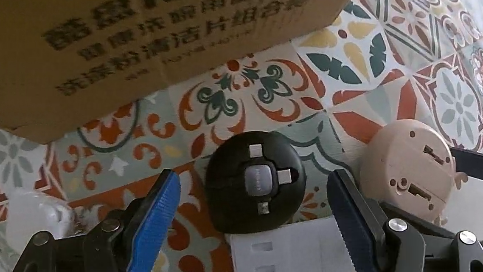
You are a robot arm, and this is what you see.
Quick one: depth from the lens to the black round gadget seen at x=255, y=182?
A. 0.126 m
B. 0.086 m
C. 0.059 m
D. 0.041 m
A
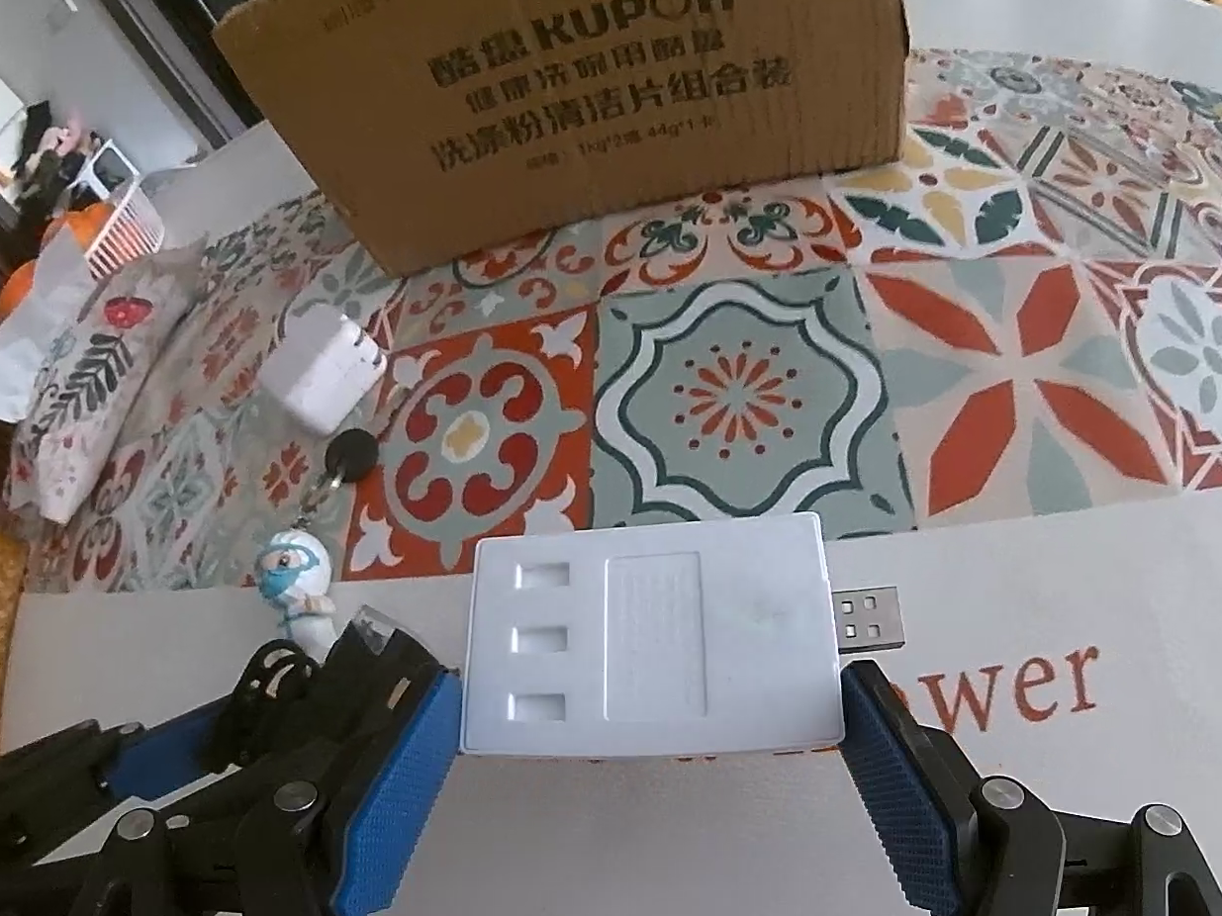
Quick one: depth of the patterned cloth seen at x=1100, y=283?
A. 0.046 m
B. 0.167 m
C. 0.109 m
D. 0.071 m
B
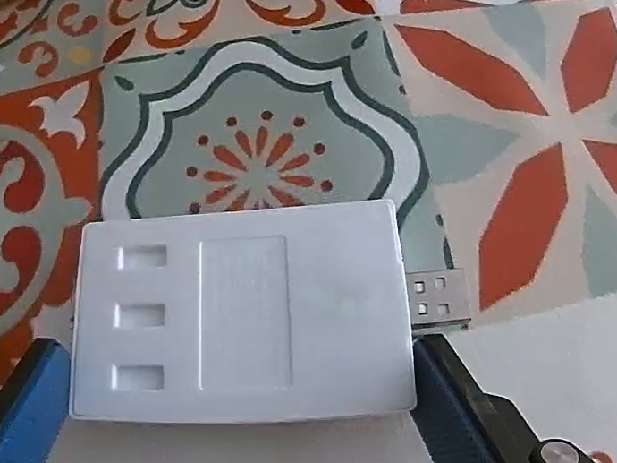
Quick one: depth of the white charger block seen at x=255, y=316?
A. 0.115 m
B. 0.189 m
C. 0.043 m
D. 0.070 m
A
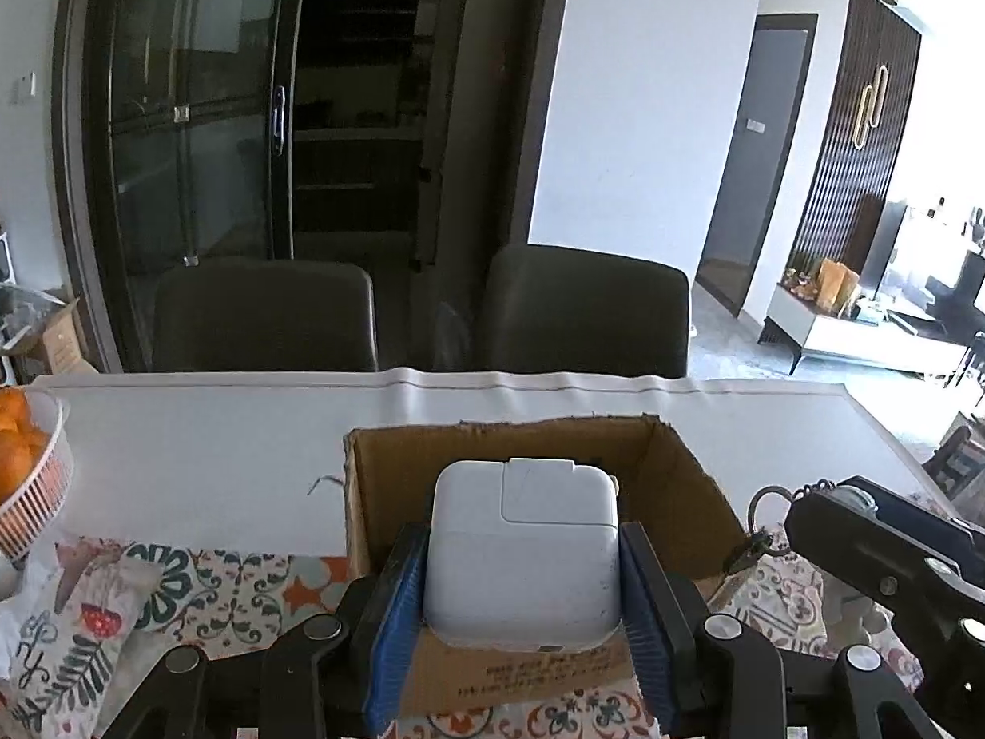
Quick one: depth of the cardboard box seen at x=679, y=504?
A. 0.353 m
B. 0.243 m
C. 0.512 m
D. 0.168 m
A
